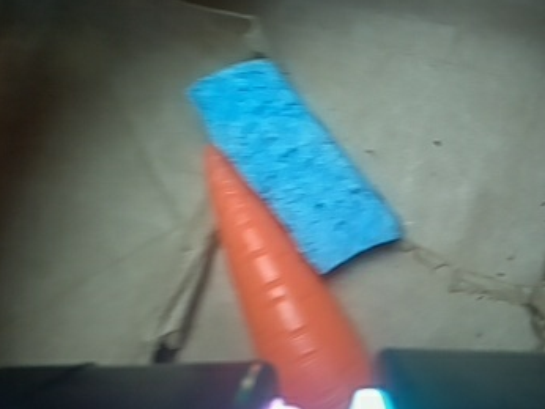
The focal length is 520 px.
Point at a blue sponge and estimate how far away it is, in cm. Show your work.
Location: (257, 120)
Endpoints: (257, 191), (328, 135)
Size in the image = sqrt((328 - 257)^2 + (191 - 135)^2) = 90 px
Physical size ≈ 2.5 cm
Depth = focal length * physical size / size in the image = 520 * 2.5 / 90 = 14.4 cm
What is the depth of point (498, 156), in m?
0.160
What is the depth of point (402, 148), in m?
0.165
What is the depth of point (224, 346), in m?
0.164
